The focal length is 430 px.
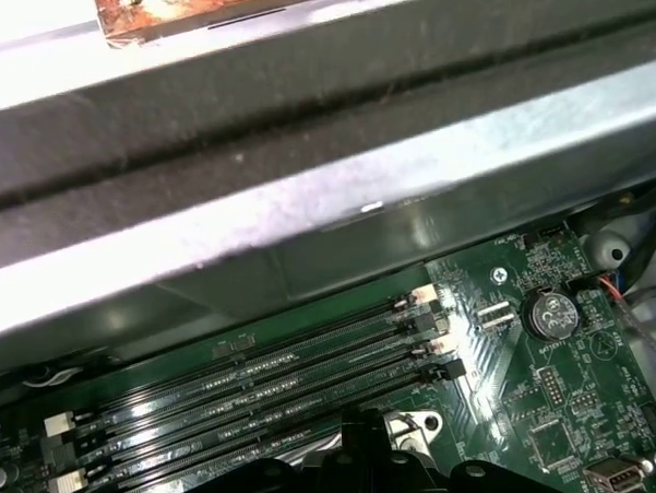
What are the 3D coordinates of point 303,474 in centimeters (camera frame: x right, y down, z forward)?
(-0.5, 5.0, 9.3)

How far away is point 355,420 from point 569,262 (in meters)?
0.13

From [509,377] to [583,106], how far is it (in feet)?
0.54

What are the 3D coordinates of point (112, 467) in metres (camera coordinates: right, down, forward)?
(-0.082, 0.084, 0.161)

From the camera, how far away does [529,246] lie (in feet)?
0.64

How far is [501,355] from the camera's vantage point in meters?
0.18

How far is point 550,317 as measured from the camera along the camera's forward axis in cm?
18.2

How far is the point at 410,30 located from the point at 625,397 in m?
0.20

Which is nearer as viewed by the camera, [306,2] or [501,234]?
[501,234]

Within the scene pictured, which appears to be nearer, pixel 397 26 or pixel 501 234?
pixel 397 26

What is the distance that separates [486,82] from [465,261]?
159 mm

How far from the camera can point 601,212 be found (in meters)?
0.18

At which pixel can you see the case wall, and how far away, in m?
(333,206), 0.038 m

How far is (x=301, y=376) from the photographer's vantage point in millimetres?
175

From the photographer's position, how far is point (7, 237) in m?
0.04

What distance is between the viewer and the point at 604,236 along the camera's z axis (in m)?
0.21

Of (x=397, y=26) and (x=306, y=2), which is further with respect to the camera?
(x=306, y=2)

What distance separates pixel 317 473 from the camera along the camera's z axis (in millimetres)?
92
